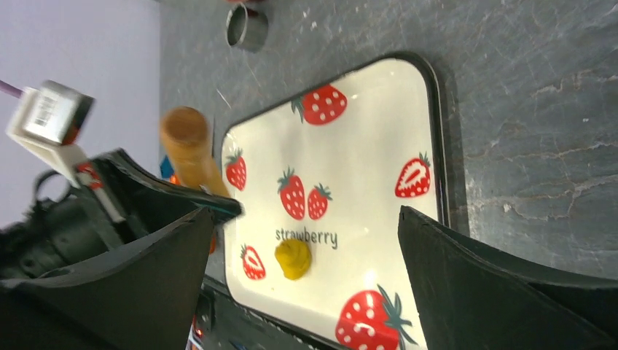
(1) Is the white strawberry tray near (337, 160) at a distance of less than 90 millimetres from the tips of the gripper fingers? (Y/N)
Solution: N
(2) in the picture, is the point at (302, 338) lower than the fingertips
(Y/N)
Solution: Y
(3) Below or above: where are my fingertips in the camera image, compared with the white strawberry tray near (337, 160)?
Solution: below
